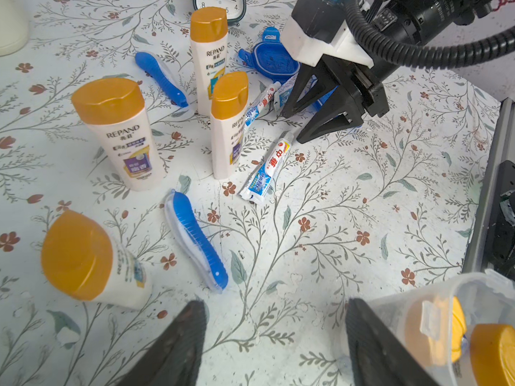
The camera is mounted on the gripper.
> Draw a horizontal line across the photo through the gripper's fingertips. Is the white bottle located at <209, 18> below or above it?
above
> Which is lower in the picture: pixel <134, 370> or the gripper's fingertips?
pixel <134, 370>
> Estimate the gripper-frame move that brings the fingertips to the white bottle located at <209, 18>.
left: 6.9 centimetres, up: 11.0 centimetres, forward: 20.7 centimetres
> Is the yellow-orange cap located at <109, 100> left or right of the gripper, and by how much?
left: 11.8 centimetres
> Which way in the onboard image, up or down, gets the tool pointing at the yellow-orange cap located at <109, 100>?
up
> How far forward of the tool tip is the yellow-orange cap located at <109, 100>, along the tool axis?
10.6 centimetres
